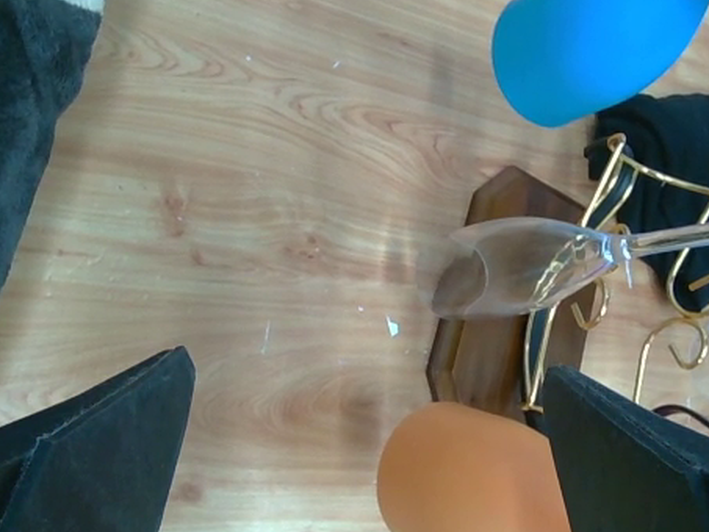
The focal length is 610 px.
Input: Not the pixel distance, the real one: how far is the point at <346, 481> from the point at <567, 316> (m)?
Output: roughly 0.225 m
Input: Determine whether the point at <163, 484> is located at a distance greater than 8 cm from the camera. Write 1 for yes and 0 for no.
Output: 1
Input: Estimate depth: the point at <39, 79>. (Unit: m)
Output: It's 0.227 m away.
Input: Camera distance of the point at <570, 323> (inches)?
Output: The point at <570, 323> sits about 19.5 in away.
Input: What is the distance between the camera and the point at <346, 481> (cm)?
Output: Roughly 40.6 cm.
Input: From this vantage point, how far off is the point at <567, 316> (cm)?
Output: Around 49.4 cm.
